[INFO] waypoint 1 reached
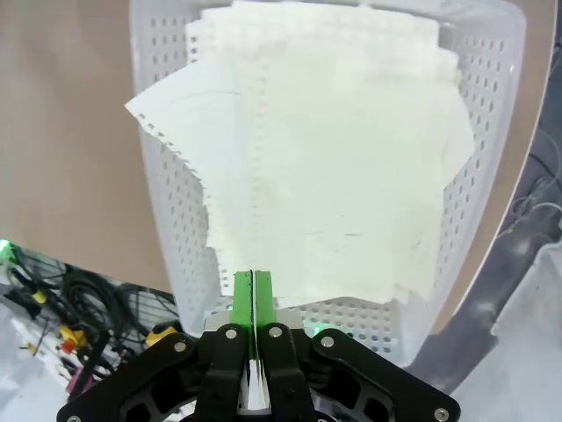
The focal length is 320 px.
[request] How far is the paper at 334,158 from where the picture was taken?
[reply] 8.8 inches
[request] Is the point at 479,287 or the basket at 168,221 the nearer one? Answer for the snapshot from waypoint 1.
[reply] the basket at 168,221
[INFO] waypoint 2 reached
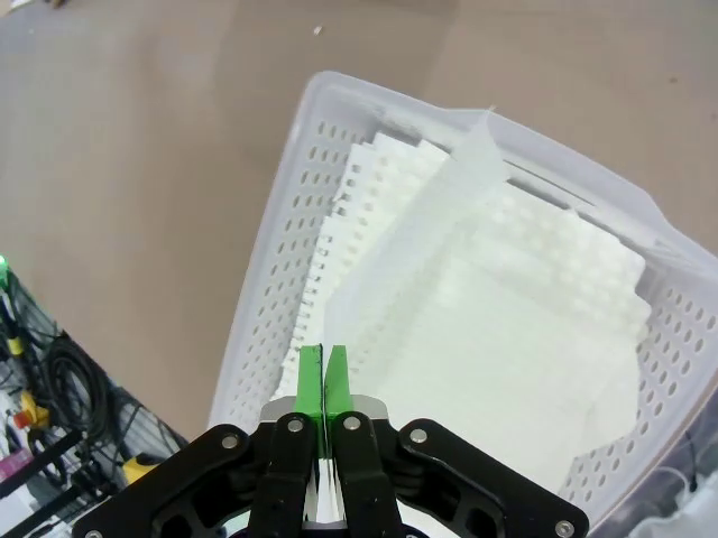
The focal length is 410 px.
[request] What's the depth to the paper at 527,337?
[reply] 8.1 inches
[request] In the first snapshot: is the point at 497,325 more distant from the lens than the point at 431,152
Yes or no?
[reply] yes
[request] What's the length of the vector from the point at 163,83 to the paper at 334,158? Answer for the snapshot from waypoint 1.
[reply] 5.0 inches
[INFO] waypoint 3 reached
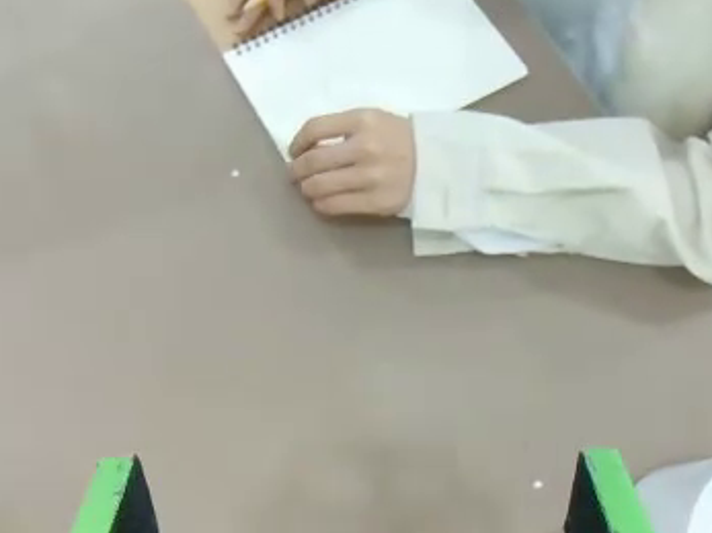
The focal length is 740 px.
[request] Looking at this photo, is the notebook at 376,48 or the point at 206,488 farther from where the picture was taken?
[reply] the notebook at 376,48
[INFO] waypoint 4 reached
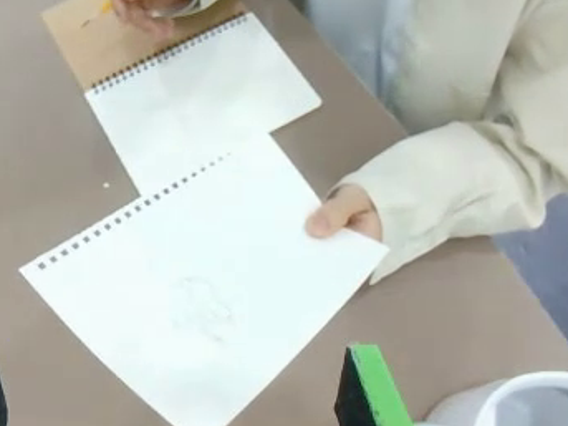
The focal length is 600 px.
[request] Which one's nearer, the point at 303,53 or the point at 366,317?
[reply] the point at 366,317
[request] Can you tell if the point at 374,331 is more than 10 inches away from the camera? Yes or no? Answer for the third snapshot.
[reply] yes
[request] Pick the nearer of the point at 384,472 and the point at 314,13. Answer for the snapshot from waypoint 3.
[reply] the point at 384,472
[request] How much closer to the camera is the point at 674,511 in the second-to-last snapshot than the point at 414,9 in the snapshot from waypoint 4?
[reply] 7.0 inches
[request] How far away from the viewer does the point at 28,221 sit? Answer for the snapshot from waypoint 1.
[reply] 14.5 inches
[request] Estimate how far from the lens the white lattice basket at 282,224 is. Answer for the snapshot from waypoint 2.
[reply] 7.1 inches
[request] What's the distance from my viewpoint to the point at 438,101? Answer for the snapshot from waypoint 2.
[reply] 8.3 inches
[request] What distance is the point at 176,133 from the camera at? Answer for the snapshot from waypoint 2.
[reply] 10.5 inches
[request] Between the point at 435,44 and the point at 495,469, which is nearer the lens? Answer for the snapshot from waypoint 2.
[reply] the point at 495,469
